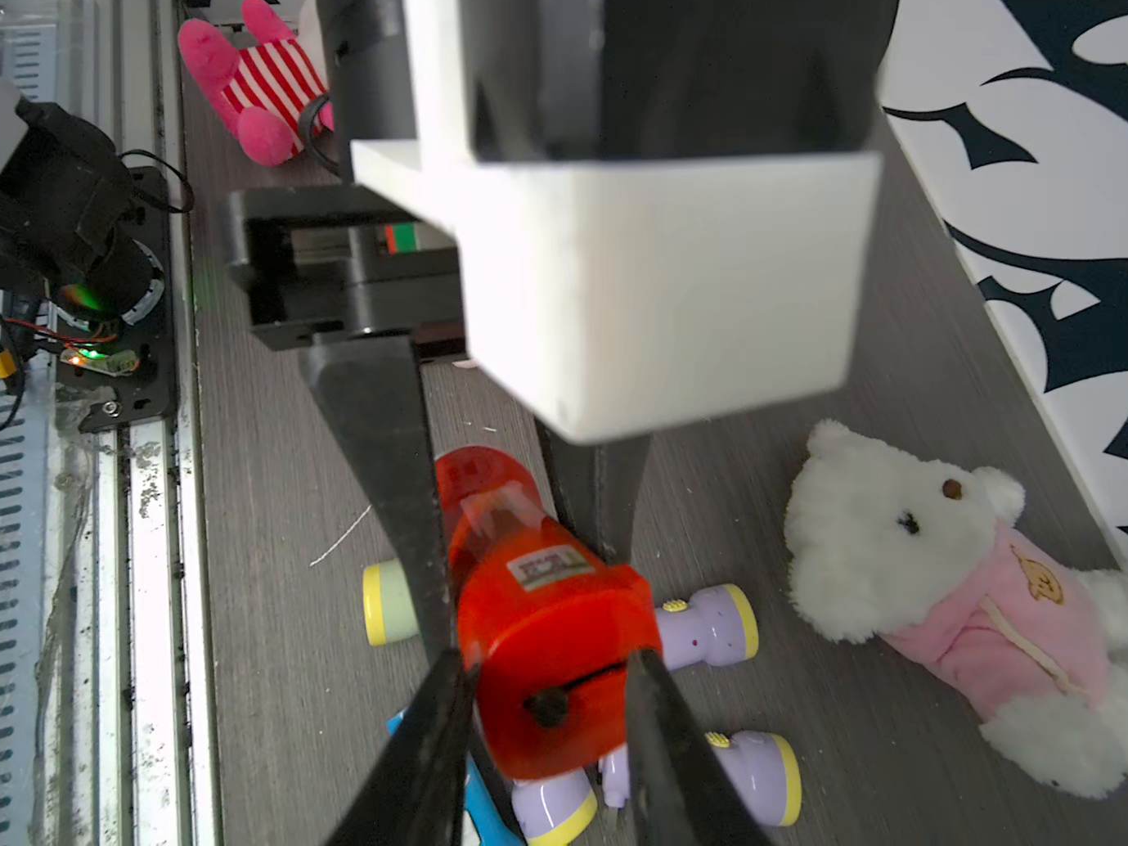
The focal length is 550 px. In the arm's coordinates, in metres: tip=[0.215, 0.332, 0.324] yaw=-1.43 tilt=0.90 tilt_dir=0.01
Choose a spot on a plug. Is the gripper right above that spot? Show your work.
Plug: at (549, 705)
Going straight down, the gripper lands at: (558, 671)
Error right in the picture ≈ -0.002 m
Error up in the picture ≈ -0.006 m
Picture right, in the arm's axes = (cos(yaw), sin(yaw)) = (cos(-1.43), sin(-1.43)) = (0.140, -0.990)
Picture up, in the arm's axes = (-sin(yaw), cos(yaw)) = (0.990, 0.140)
Move = error right × picture right + error up × picture up = -0.002 × (0.140, -0.990) + (-0.006) × (0.990, 0.140) = (-0.006, 0.001) m
Goal = tip + move = (0.215, 0.332) + (-0.006, 0.001) = (0.209, 0.333) m
Length of the move = √((-0.006)² + 0.001²) = 0.006 m
Lined up (within 0.02 m)? 0.006 < 0.02, so yes
